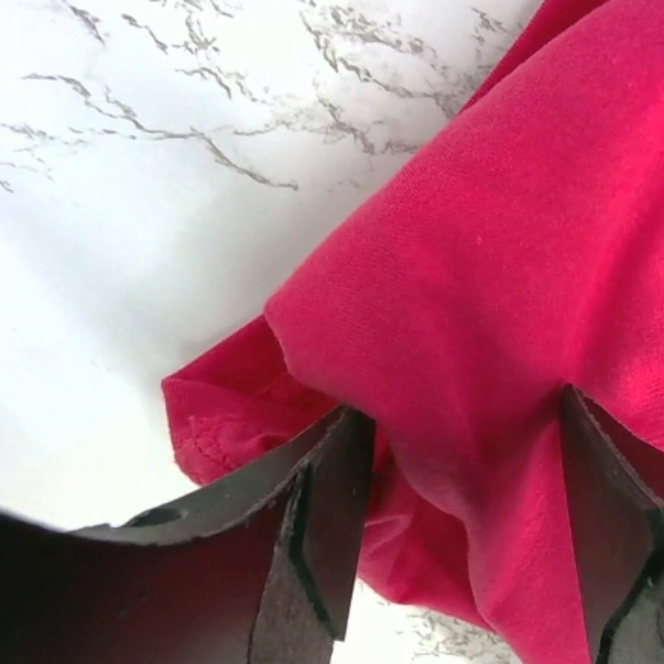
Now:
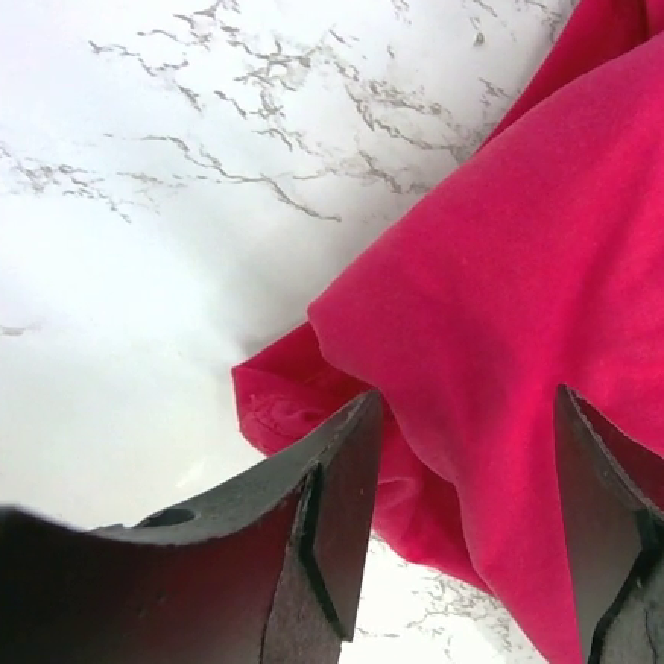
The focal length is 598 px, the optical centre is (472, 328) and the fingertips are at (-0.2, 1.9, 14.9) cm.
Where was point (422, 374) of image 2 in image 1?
[420, 385]
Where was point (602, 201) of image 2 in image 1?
[650, 159]
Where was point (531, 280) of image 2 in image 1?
[564, 262]
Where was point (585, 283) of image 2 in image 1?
[620, 264]
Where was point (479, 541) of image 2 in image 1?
[485, 578]
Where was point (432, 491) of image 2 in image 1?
[423, 521]
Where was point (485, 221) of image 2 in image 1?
[505, 185]
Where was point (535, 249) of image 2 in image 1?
[571, 223]
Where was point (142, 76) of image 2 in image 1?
out of view
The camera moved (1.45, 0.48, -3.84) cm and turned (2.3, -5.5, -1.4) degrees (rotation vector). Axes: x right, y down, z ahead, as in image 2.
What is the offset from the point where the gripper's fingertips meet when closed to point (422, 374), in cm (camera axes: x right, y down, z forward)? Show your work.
Match in image 1: (420, 385)
Lens distortion: small
With the camera's turn undone = (420, 385) rotated by (-2.3, 5.5, 1.4) degrees = (476, 408)
Shift in x = 476 − 422 = 54 px
Pixels from centre = 476 − 472 = 4 px
Depth = (focal length × move right − pixels from centre × move ahead) / shift = (598 × 1.45 − 4 × (-3.84)) / 54 = (867.1 − (-15.36)) / 54 = 882.46 / 54 = 16.3 cm
Right of the camera = (x − centre x) × depth / focal length = (422 − 472) × 16.3 / 598 = -1.4 cm
Down from the camera = (y − centre y) × depth / focal length = (374 − 328) × 16.3 / 598 = 1.3 cm
Offset = (right, down, depth) − fingertips = (-1.4, 1.3, 16.3) − (-0.2, 1.9, 14.9) = (-1.2, -0.6, 1.4) cm
Is that point where the fingertips would close? maybe
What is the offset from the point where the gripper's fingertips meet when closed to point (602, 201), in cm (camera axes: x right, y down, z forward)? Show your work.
Match in image 1: (650, 159)
Lens distortion: small
With the camera's turn undone = (650, 159) rotated by (-2.3, 5.5, 1.4) degrees = (716, 185)
Shift in x = 716 − 602 = 114 px
Pixels from centre = 716 − 472 = 244 px
Depth = (focal length × move right − pixels from centre × move ahead) / shift = (598 × 1.45 − 244 × (-3.84)) / 114 = (867.1 − (-936.96)) / 114 = 1804.06 / 114 = 15.8 cm
Right of the camera = (x − centre x) × depth / focal length = (602 − 472) × 15.8 / 598 = 3.4 cm
Down from the camera = (y − centre y) × depth / focal length = (201 − 328) × 15.8 / 598 = -3.4 cm
Offset = (right, down, depth) − fingertips = (3.4, -3.4, 15.8) − (-0.2, 1.9, 14.9) = (3.6, -5.3, 0.9) cm
Is that point where the fingertips would close? no
